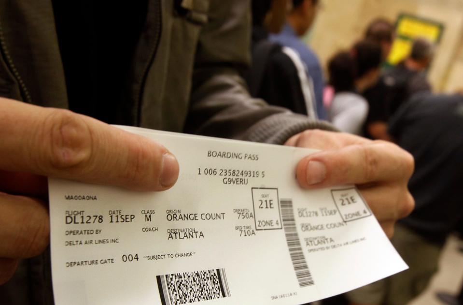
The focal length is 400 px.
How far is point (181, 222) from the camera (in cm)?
22.8
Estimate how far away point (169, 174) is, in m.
0.219
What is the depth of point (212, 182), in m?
0.240
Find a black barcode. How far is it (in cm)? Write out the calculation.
Pixel: (295, 244)
Edge pixels: (283, 199), (305, 286)
Size in the image = sqrt((305 - 283)**2 + (286 - 199)**2) = 90 px
Physical size ~ 5.8 cm
Depth = focal length * physical size / size in the image = 400 * 5.8 / 90 = 25.8 cm
